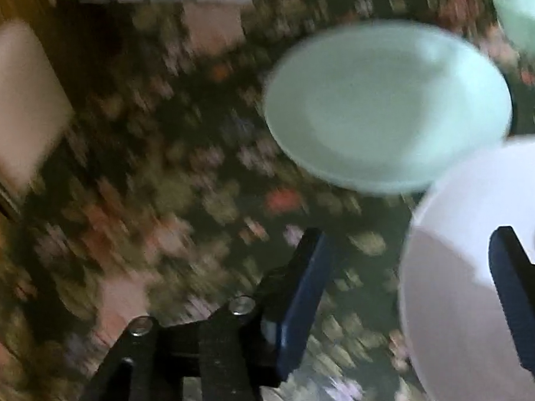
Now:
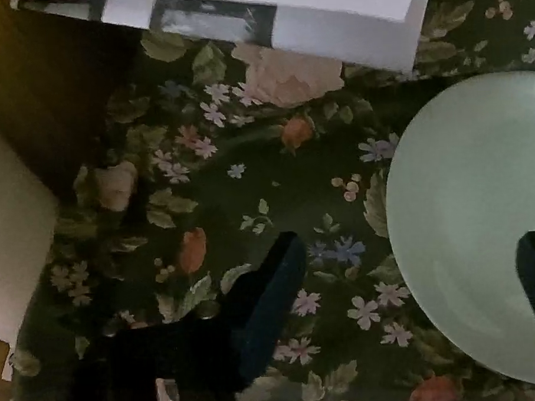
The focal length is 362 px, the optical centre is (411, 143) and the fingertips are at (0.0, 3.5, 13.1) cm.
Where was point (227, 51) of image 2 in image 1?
[179, 19]
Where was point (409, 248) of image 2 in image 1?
[280, 122]
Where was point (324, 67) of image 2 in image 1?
[231, 25]
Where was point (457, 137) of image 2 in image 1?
[317, 64]
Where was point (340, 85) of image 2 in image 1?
[243, 38]
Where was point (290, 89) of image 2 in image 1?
[215, 44]
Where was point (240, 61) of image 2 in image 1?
[186, 26]
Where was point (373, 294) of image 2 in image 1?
[255, 148]
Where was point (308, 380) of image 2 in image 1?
[210, 196]
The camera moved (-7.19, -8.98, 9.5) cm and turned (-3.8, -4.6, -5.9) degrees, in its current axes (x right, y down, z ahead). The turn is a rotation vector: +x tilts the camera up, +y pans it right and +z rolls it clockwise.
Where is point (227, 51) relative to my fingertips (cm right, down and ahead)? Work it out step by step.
In image 1: (179, 19)
Lens distortion: too large to triangulate
Depth by eye ≈ 14.5 cm
Right of the camera ≈ -8.3 cm
Down from the camera ≈ -4.1 cm
From the fingertips = (right, down, depth) - fingertips = (-8.3, -4.1, 14.5) - (0.0, 3.5, 13.1) = (-8.3, -7.6, 1.4) cm
Is that point where the fingertips would close? no
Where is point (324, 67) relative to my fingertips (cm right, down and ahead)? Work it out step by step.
In image 1: (231, 25)
Lens distortion: too large to triangulate
Depth by eye ≈ 16.1 cm
Right of the camera ≈ -4.0 cm
Down from the camera ≈ -3.5 cm
From the fingertips = (right, down, depth) - fingertips = (-4.0, -3.5, 16.1) - (0.0, 3.5, 13.1) = (-4.0, -7.0, 3.0) cm
Is that point where the fingertips would close? no
